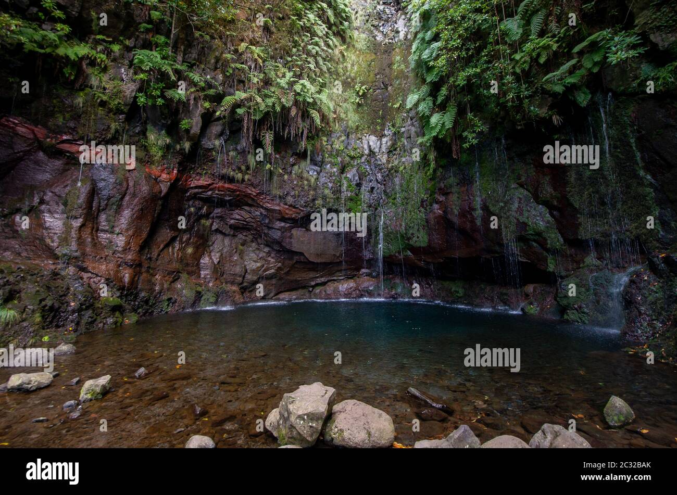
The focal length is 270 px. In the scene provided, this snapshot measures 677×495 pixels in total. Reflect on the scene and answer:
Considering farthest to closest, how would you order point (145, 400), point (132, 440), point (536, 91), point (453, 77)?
point (453, 77) > point (536, 91) > point (145, 400) > point (132, 440)

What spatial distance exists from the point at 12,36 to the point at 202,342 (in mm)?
9273

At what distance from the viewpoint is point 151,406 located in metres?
3.66

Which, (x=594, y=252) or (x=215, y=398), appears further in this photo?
(x=594, y=252)

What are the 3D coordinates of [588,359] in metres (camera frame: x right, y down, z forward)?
(4.90, 2.20, 5.33)

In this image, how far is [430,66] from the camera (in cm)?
1031

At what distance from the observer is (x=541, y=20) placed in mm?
7473

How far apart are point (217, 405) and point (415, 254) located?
36.7 ft

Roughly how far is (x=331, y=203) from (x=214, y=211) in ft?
17.9

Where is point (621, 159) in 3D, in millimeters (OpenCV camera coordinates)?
(7861, -2459, 7559)

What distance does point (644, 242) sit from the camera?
7.28 m

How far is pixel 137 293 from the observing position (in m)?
9.11

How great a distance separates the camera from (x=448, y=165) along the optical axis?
11.6 meters

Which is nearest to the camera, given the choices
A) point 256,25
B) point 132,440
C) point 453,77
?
point 132,440

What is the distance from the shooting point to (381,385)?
14.5ft

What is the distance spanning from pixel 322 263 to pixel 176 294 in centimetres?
649

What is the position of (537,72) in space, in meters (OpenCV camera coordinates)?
(5.79, -5.09, 7.91)

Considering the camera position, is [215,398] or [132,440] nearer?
[132,440]

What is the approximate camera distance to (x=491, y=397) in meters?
4.00

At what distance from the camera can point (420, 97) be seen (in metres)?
11.1

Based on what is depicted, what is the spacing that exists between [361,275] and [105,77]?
12681mm

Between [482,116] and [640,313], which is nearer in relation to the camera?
[640,313]

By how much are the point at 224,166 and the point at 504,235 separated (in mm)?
11571
